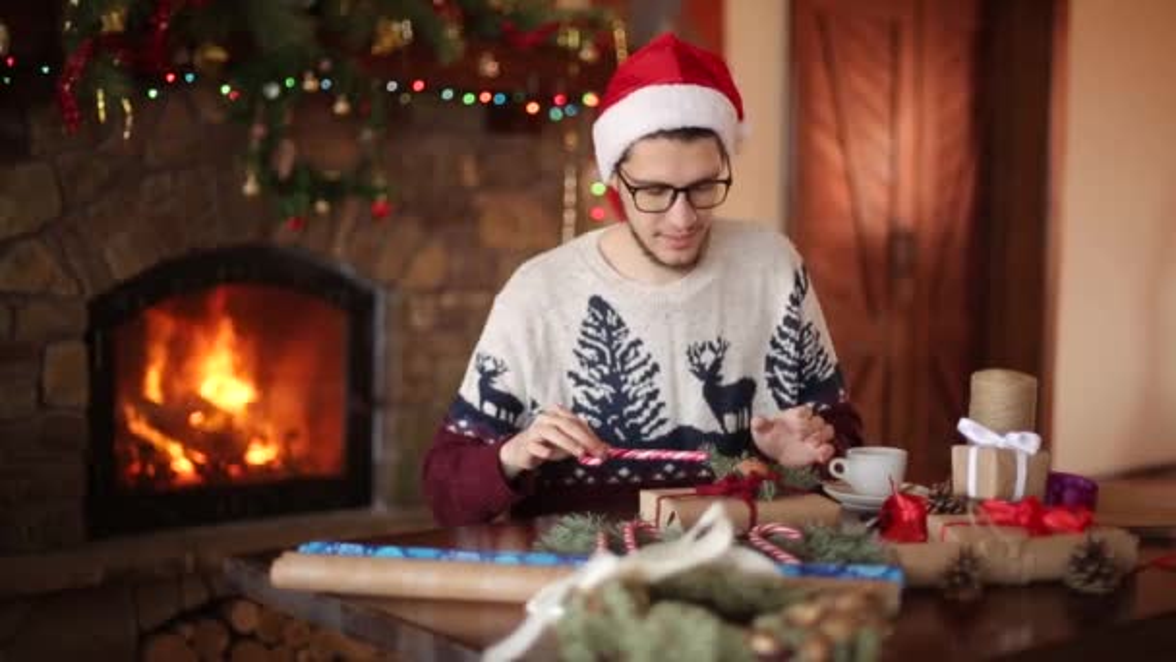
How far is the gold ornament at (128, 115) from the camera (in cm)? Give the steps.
Edge pixels: (126, 97), (128, 139)
Actual span ≈ 9.3 cm
Span in pixels = √((128 - 126)² + (139 - 97)²) = 42 px
Focal length ≈ 1390 px
Depth = focal length × actual span / span in pixels = 1390 × 9.3 / 42 = 307.8 cm
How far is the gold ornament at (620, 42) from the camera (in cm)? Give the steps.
Edge pixels: (617, 19), (622, 62)
Actual span ≈ 11.2 cm
Span in pixels = √((622 - 617)² + (62 - 19)²) = 43 px
Depth = focal length × actual span / span in pixels = 1390 × 11.2 / 43 = 362.0 cm
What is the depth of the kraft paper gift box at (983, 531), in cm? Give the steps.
Edge pixels: (928, 532), (1026, 533)
Actual span ≈ 9.9 cm
Span in pixels = √((1026 - 928)² + (533 - 532)²) = 98 px
Depth = focal length × actual span / span in pixels = 1390 × 9.9 / 98 = 140.4 cm
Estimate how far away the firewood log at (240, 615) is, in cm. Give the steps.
Edge pixels: (224, 615), (261, 615)
Actual span ≈ 8.5 cm
Span in pixels = 261 - 224 = 37 px
Depth = focal length × actual span / span in pixels = 1390 × 8.5 / 37 = 319.3 cm
